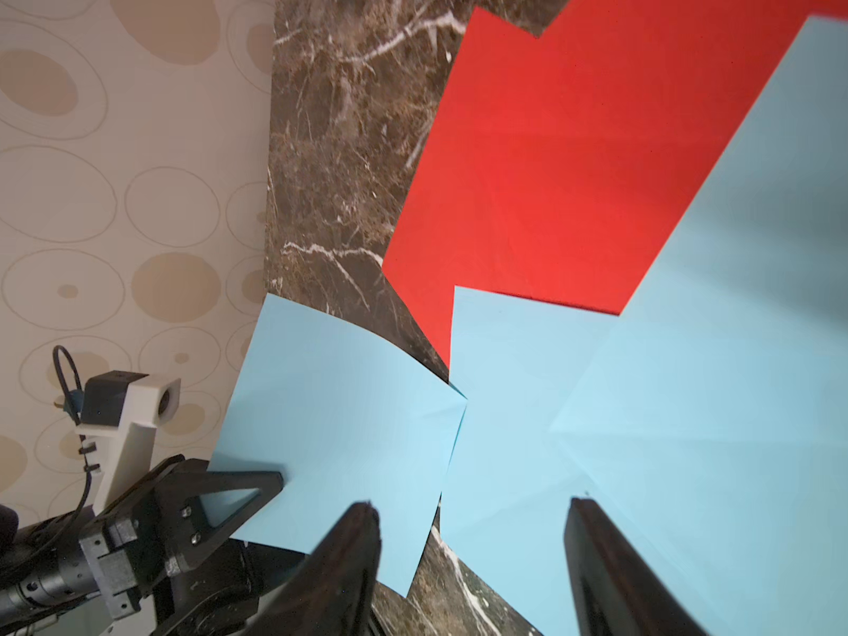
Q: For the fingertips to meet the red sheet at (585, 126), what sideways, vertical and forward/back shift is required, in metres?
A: 0.055 meters right, 0.087 meters up and 0.137 meters forward, relative to the hand.
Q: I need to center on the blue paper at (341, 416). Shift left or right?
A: I'm going with left.
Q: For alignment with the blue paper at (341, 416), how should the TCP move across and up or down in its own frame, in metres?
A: In gripper coordinates, pointing the fingers straight at the blue paper at (341, 416) calls for a shift of 0.104 meters left and 0.103 meters down.
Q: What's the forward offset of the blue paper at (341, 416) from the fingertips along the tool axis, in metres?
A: 0.155 meters forward.
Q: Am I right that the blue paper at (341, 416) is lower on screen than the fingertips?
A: No.
